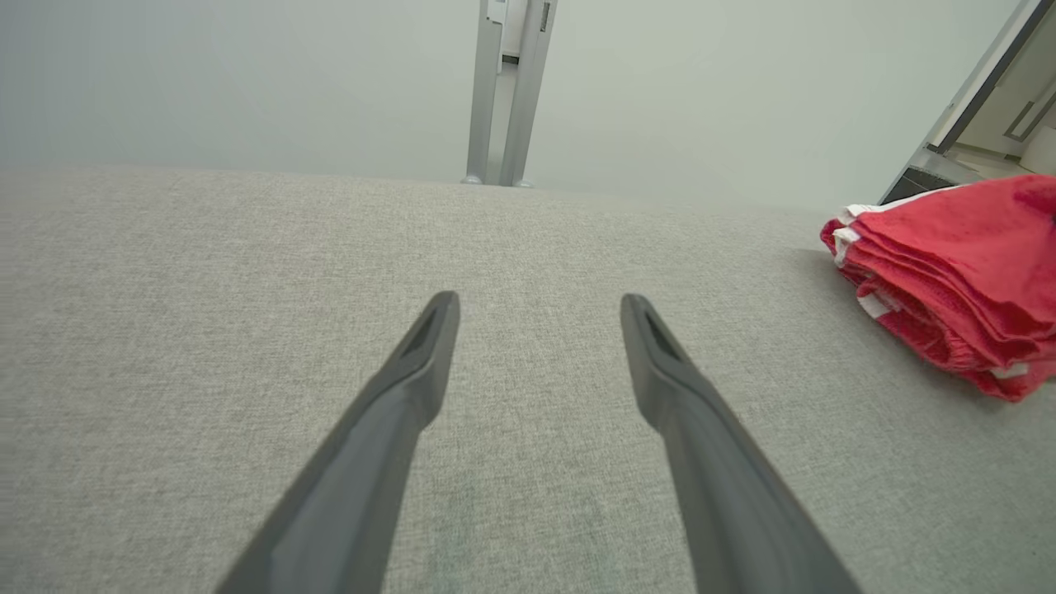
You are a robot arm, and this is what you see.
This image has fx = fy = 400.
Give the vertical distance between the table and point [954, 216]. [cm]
Measured up from the table, point [954, 216] is at 8.0 centimeters.
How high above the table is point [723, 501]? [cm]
Measured up from the table, point [723, 501] is at 10.4 centimeters.
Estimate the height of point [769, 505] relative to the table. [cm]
Point [769, 505] is 10.7 centimeters above the table.
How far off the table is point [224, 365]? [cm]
Point [224, 365] is 0.0 centimeters above the table.
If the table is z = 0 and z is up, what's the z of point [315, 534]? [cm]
Point [315, 534] is 9.6 centimeters above the table.
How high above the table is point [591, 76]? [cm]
Measured up from the table, point [591, 76] is at 3.9 centimeters.
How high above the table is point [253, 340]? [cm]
Point [253, 340] is 0.0 centimeters above the table.
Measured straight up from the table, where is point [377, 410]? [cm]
Relative to the table, the height of point [377, 410] is 9.5 centimeters.
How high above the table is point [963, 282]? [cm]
Point [963, 282] is 5.9 centimeters above the table.
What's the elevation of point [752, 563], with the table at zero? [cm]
Relative to the table, the height of point [752, 563] is 10.6 centimeters.
